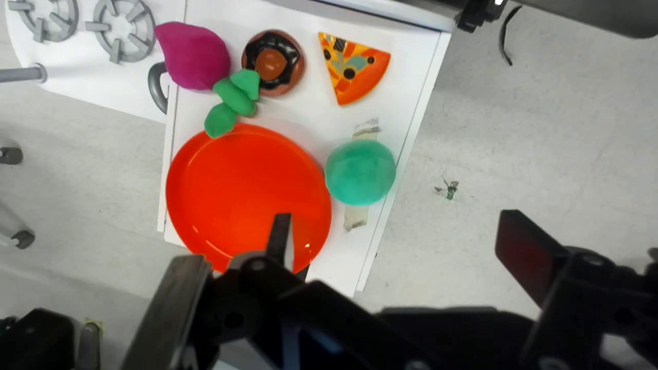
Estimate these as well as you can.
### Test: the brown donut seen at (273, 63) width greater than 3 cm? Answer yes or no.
Yes.

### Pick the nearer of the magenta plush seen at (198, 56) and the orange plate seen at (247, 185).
The magenta plush.

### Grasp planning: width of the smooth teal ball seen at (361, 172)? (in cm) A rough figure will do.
7 cm.

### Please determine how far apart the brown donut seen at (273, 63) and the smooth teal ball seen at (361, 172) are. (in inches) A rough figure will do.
5 in.

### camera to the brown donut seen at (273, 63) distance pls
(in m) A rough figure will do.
0.35 m.

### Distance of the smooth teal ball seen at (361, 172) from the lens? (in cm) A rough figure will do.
33 cm.

